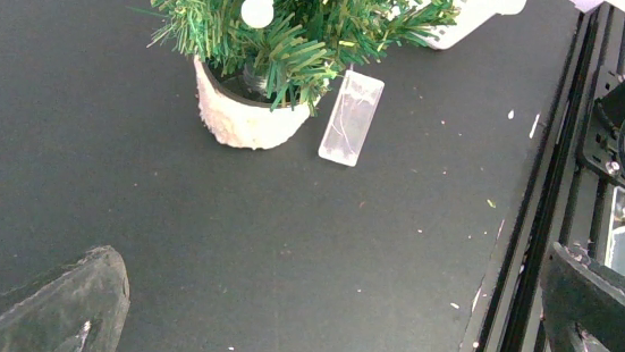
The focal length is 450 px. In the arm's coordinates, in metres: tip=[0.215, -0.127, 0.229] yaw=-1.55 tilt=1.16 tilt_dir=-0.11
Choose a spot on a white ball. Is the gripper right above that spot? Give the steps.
White ball: at (258, 11)
Going straight down, the gripper lands: below the image
Gap right in the image ≈ -0.026 m
Gap up in the image ≈ 0.138 m
Image right, in the arm's axes = (cos(yaw), sin(yaw)) = (cos(-1.55), sin(-1.55)) = (0.021, -1.000)
Image up, in the arm's axes = (-sin(yaw), cos(yaw)) = (1.000, 0.021)
Move = gap right × image right + gap up × image up = -0.026 × (0.021, -1.000) + 0.138 × (1.000, 0.021) = (0.137, 0.029) m
Goal = tip + move = (0.215, -0.127) + (0.137, 0.029) = (0.352, -0.098) m
Distance to move = √(0.137² + 0.029²) = 0.140 m
Lined up (within 0.02 m)? 0.140 ≥ 0.02, so no
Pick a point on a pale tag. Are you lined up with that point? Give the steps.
Pale tag: at (352, 118)
Going straight down, the gripper lands: below the image
Gap right in the image ≈ 0.066 m
Gap up in the image ≈ 0.206 m
Image right, in the arm's axes = (cos(yaw), sin(yaw)) = (cos(-1.55), sin(-1.55)) = (0.021, -1.000)
Image up, in the arm's axes = (-sin(yaw), cos(yaw)) = (1.000, 0.021)
Move = gap right × image right + gap up × image up = 0.066 × (0.021, -1.000) + 0.206 × (1.000, 0.021) = (0.207, -0.062) m
Goal = tip + move = (0.215, -0.127) + (0.207, -0.062) = (0.422, -0.189) m
Distance to move = √(0.207² + (-0.062)²) = 0.216 m
Lined up (within 0.02 m)? 0.216 ≥ 0.02, so no
